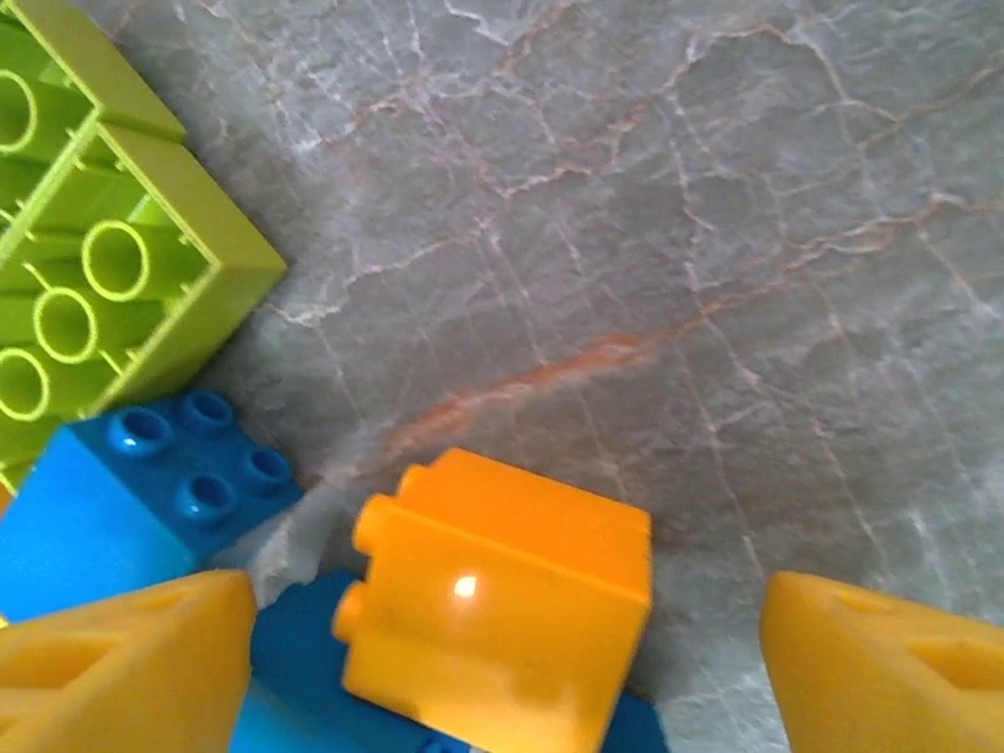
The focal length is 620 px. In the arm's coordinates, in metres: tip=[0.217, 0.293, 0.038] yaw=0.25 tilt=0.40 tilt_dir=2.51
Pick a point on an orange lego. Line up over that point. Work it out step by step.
Orange lego: at (493, 623)
Spot straight below the gripper: (510, 602)
Error right in the image ≈ -0.001 m
Error up in the image ≈ 0.000 m
Image right, in the arm's axes = (cos(yaw), sin(yaw)) = (cos(0.25), sin(0.25)) = (0.969, 0.247)
Image up, in the arm's axes = (-sin(yaw), cos(yaw)) = (-0.247, 0.969)
Move = error right × image right + error up × image up = -0.001 × (0.969, 0.247) + 0.000 × (-0.247, 0.969) = (-0.001, 0.000) m
Target = tip + move = (0.217, 0.293) + (-0.001, 0.000) = (0.216, 0.293) m
Distance to move = √((-0.001)² + 0.000²) = 0.001 m
Lined up already (within 0.02 m)? 0.001 < 0.02, so yes
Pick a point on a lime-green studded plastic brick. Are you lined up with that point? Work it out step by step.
Lime-green studded plastic brick: at (134, 265)
Spot straight below the gripper: (510, 602)
Error right in the image ≈ -0.068 m
Error up in the image ≈ 0.052 m
Image right, in the arm's axes = (cos(yaw), sin(yaw)) = (cos(0.25), sin(0.25)) = (0.969, 0.247)
Image up, in the arm's axes = (-sin(yaw), cos(yaw)) = (-0.247, 0.969)
Move = error right × image right + error up × image up = -0.068 × (0.969, 0.247) + 0.052 × (-0.247, 0.969) = (-0.079, 0.034) m
Target = tip + move = (0.217, 0.293) + (-0.079, 0.034) = (0.138, 0.327) m
Distance to move = √((-0.079)² + 0.034²) = 0.086 m
Lined up (within 0.02 m)? 0.086 ≥ 0.02, so no
